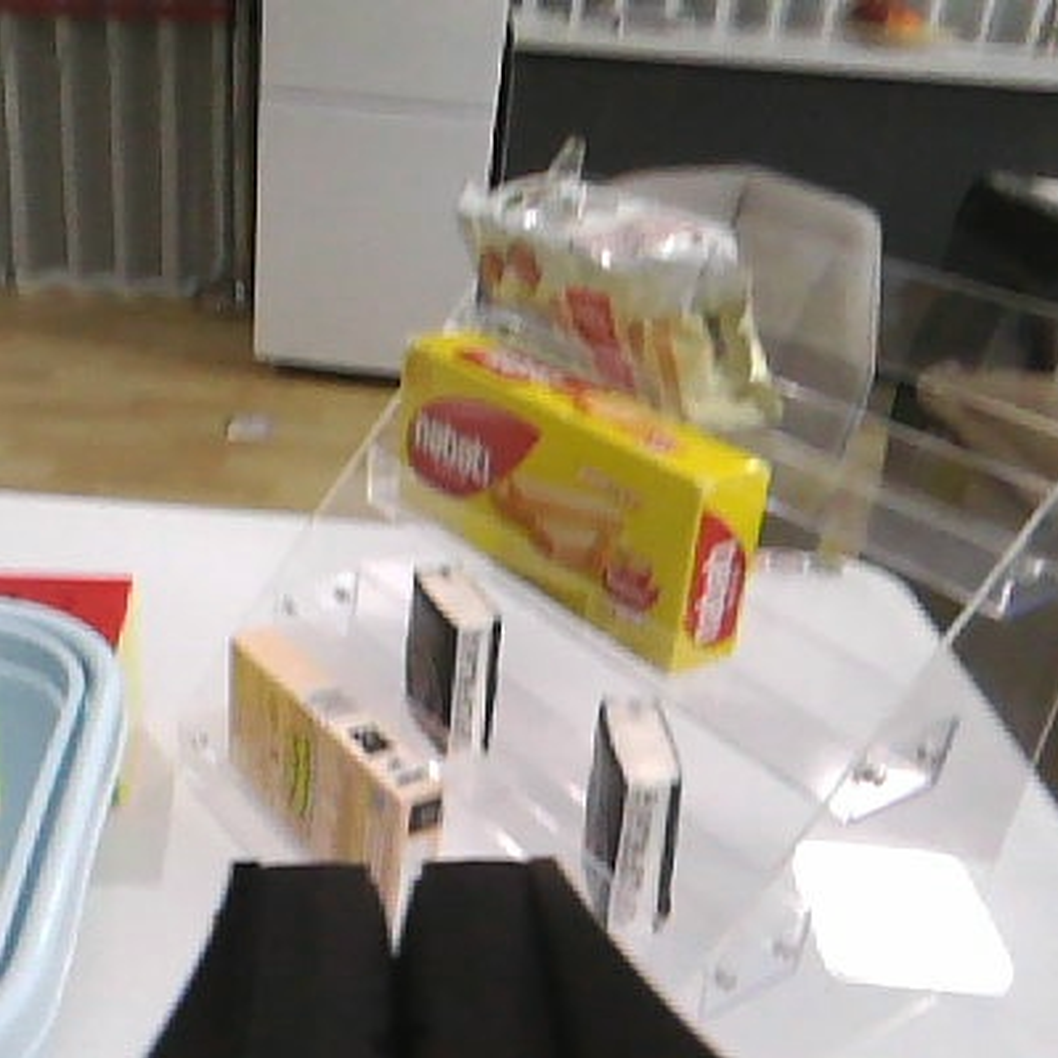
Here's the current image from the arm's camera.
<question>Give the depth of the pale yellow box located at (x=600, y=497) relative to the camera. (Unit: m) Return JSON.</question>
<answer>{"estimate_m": 0.525}</answer>
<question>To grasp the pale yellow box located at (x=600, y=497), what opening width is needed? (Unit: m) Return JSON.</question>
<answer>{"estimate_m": 0.090}</answer>
